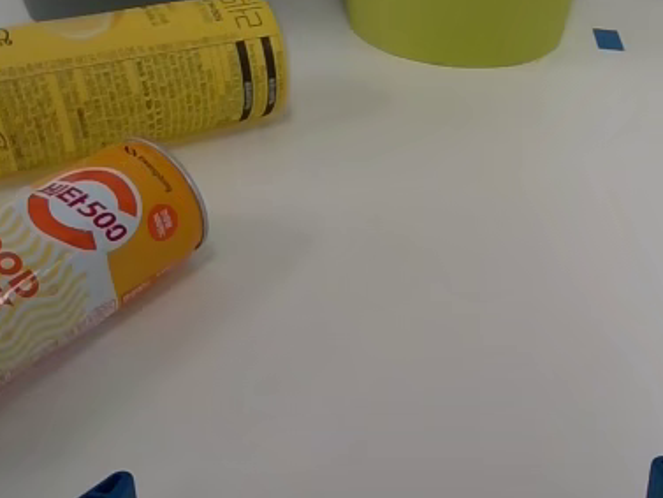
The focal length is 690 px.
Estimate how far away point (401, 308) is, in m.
0.279
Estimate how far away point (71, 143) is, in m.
0.318
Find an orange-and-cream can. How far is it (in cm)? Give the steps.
Position in the image: (43, 270)
Edge pixels: (21, 193), (101, 319)
Size in pixels = sqrt((101 - 21)^2 + (319 - 193)^2) = 149 px
Physical size: about 5.0 cm
Depth = focal length * physical size / size in pixels = 690 * 5.0 / 149 = 23.2 cm
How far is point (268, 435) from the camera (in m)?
0.229
